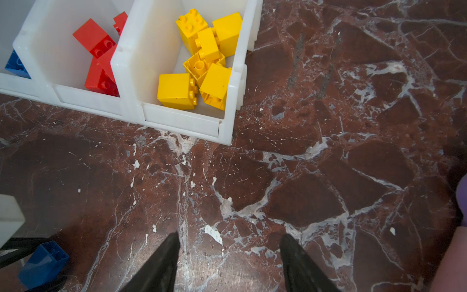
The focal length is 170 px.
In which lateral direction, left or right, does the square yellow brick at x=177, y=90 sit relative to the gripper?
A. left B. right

A.

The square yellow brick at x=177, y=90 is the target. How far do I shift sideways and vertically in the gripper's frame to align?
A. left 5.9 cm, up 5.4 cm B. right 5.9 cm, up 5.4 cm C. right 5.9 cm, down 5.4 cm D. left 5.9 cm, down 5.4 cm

A.

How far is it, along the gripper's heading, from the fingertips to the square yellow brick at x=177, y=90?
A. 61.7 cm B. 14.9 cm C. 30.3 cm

B.

